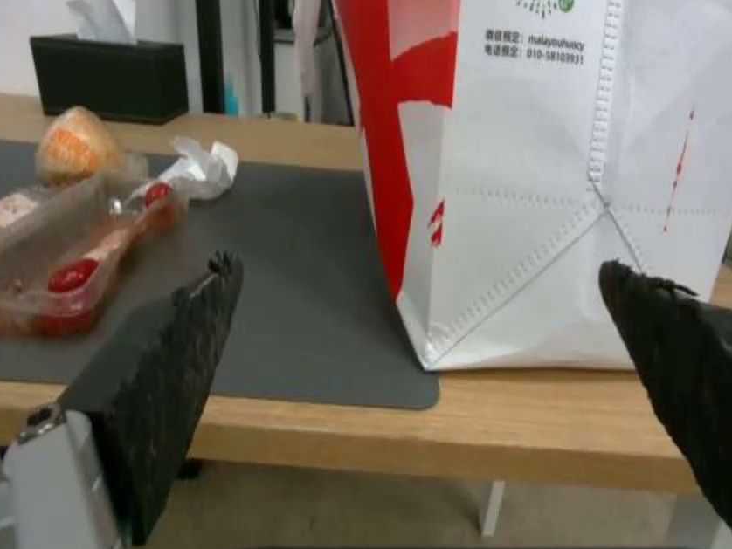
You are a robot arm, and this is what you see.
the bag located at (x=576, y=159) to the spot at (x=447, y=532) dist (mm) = 1028
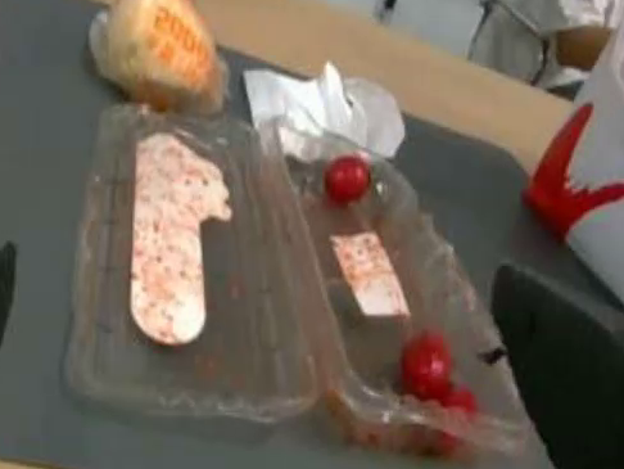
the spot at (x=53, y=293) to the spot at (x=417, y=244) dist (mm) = 209
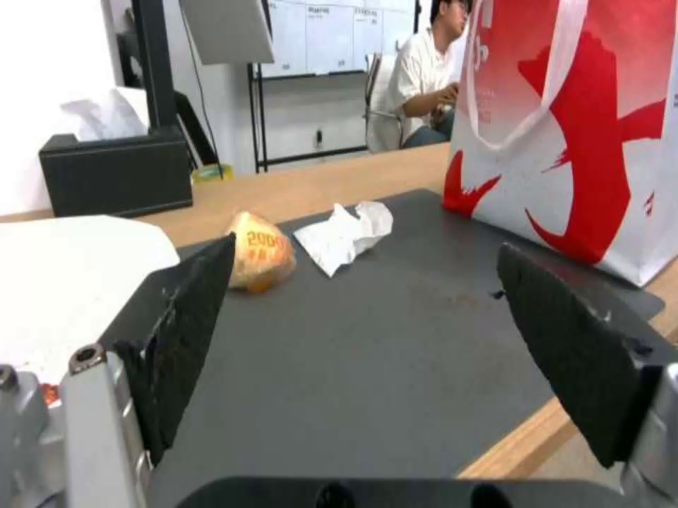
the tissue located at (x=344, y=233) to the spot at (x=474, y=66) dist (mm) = 236
